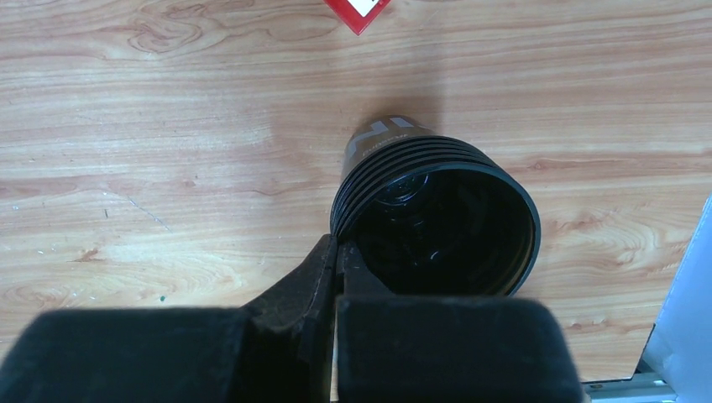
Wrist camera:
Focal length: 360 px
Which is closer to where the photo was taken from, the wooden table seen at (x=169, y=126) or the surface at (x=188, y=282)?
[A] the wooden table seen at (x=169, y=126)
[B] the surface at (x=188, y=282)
A

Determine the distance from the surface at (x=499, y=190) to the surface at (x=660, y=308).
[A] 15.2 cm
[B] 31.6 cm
B

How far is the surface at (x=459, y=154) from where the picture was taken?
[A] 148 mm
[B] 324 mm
A

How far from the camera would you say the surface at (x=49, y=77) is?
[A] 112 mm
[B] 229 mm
B

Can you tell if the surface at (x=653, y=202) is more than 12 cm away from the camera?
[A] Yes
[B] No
A

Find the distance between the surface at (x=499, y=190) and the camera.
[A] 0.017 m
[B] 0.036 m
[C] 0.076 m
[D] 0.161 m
D

